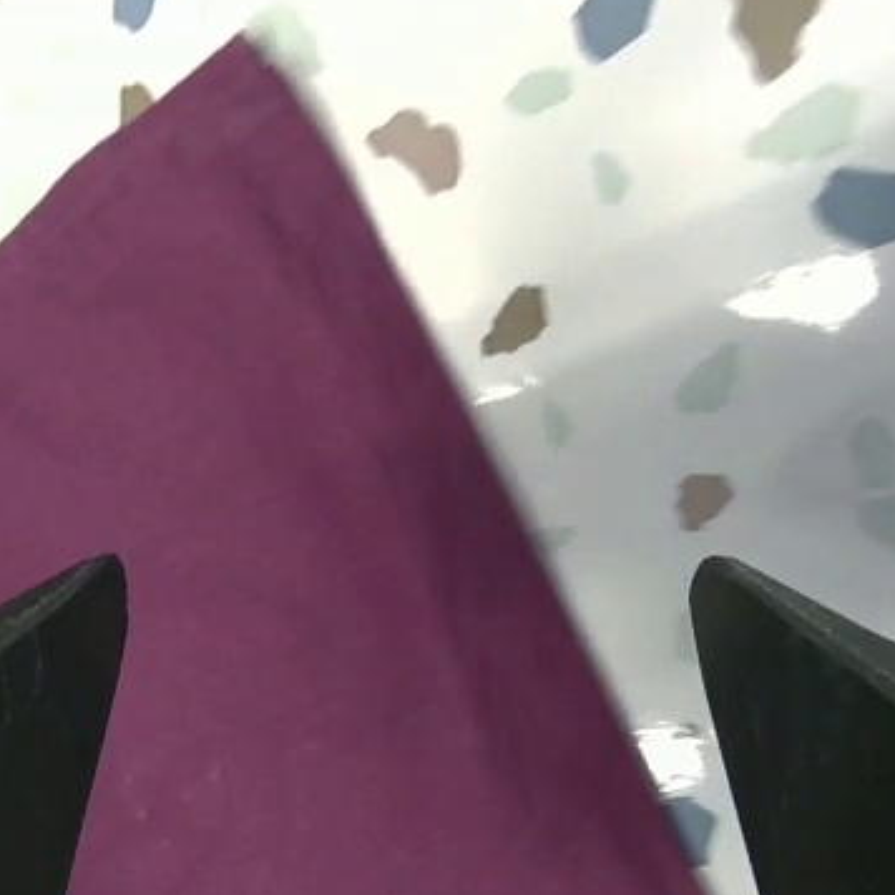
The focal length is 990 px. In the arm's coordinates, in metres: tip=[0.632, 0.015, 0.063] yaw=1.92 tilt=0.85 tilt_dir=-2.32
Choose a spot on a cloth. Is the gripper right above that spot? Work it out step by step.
Cloth: pixel (378, 830)
Going straight down, the gripper lands at: (510, 530)
Gap right in the image ≈ -0.029 m
Gap up in the image ≈ -0.069 m
Image right, in the arm's axes = (cos(yaw), sin(yaw)) = (cos(1.92), sin(1.92)) = (-0.342, 0.940)
Image up, in the arm's axes = (-sin(yaw), cos(yaw)) = (-0.940, -0.342)
Move = gap right × image right + gap up × image up = -0.029 × (-0.342, 0.940) + (-0.069) × (-0.940, -0.342) = (0.075, -0.004) m
New position = tip + move = (0.632, 0.015) + (0.075, -0.004) = (0.707, 0.011) m
Length of the move = √(0.075² + (-0.004)²) = 0.075 m
Lined up (within 0.02 m)? 0.075 ≥ 0.02, so no
